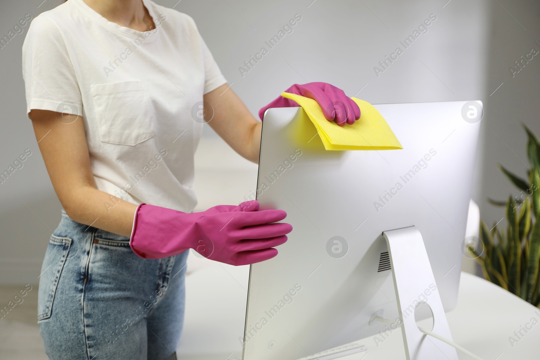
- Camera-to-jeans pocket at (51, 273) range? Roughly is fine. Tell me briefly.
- It's 95 cm away.
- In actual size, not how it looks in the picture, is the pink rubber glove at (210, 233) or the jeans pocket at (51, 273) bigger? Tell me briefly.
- In real life, the pink rubber glove.
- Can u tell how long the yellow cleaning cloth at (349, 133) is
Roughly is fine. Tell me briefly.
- Somewhere around 20 cm.
